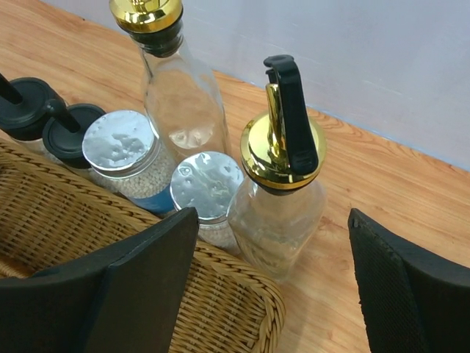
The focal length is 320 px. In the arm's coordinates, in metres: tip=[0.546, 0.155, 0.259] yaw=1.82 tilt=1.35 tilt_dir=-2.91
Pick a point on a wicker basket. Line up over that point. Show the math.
Wicker basket: pixel (37, 202)
Going straight down, the gripper lands at: (269, 215)
Offset right in the image: about -0.272 m
Offset up in the image: about 0.091 m
Image right, in the arm's axes = (cos(yaw), sin(yaw)) = (cos(1.82), sin(1.82)) = (-0.247, 0.969)
Image up, in the arm's axes = (-sin(yaw), cos(yaw)) = (-0.969, -0.247)
Move = offset right * image right + offset up * image up = -0.272 * (-0.247, 0.969) + 0.091 * (-0.969, -0.247) = (-0.021, -0.286) m
Target = tip + move = (0.546, 0.155) + (-0.021, -0.286) = (0.525, -0.131) m
Length of the move = sqrt((-0.021)^2 + (-0.286)^2) = 0.287 m
Already lined up (within 0.02 m)? 0.287 >= 0.02, so no
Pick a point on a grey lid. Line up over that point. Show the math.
Grey lid: pixel (119, 137)
Going straight down, the gripper lands at: (269, 215)
Offset right in the image: about -0.120 m
Offset up in the image: about 0.091 m
Image right, in the arm's axes = (cos(yaw), sin(yaw)) = (cos(1.82), sin(1.82)) = (-0.247, 0.969)
Image up, in the arm's axes = (-sin(yaw), cos(yaw)) = (-0.969, -0.247)
Move = offset right * image right + offset up * image up = -0.120 * (-0.247, 0.969) + 0.091 * (-0.969, -0.247) = (-0.059, -0.139) m
Target = tip + move = (0.546, 0.155) + (-0.059, -0.139) = (0.487, 0.016) m
Length of the move = sqrt((-0.059)^2 + (-0.139)^2) = 0.151 m
Already lined up (within 0.02 m)? 0.151 >= 0.02, so no
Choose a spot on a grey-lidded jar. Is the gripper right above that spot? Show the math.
Grey-lidded jar: pixel (128, 156)
Going straight down, the gripper lands at: (269, 215)
Offset right in the image: about -0.110 m
Offset up in the image: about 0.075 m
Image right, in the arm's axes = (cos(yaw), sin(yaw)) = (cos(1.82), sin(1.82)) = (-0.247, 0.969)
Image up, in the arm's axes = (-sin(yaw), cos(yaw)) = (-0.969, -0.247)
Move = offset right * image right + offset up * image up = -0.110 * (-0.247, 0.969) + 0.075 * (-0.969, -0.247) = (-0.046, -0.125) m
Target = tip + move = (0.546, 0.155) + (-0.046, -0.125) = (0.500, 0.030) m
Length of the move = sqrt((-0.046)^2 + (-0.125)^2) = 0.133 m
Lined up (within 0.02 m)? 0.133 >= 0.02, so no
